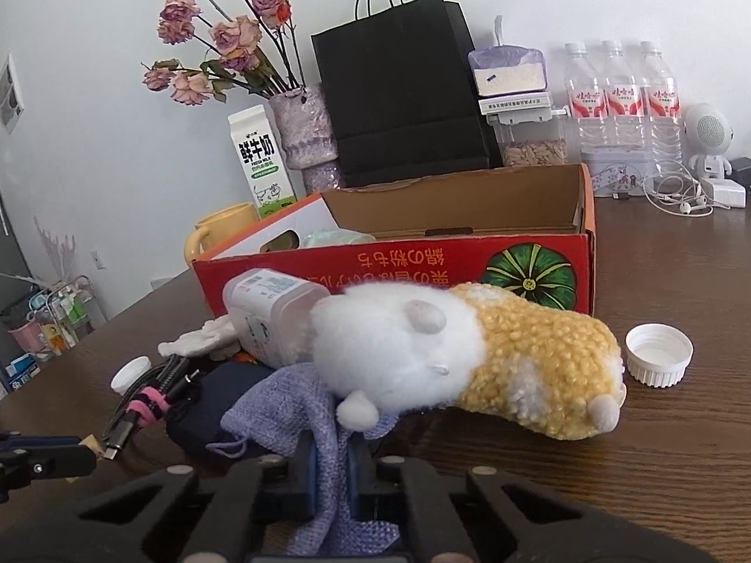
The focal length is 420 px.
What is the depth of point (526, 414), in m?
0.15
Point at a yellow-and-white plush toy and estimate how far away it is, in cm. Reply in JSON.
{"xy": [393, 347], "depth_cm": 15.0}
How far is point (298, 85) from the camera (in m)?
0.63
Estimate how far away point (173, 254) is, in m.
1.27
